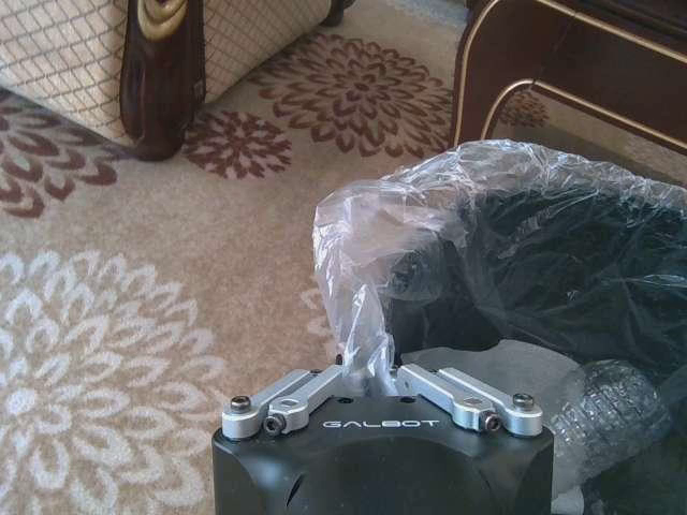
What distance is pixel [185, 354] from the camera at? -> 55.8 centimetres
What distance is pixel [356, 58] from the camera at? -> 120.3 centimetres
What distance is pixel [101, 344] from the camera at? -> 54.0 centimetres
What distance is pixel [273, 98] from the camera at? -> 98.0 centimetres
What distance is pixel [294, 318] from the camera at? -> 63.4 centimetres
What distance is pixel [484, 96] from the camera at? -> 64.1 centimetres
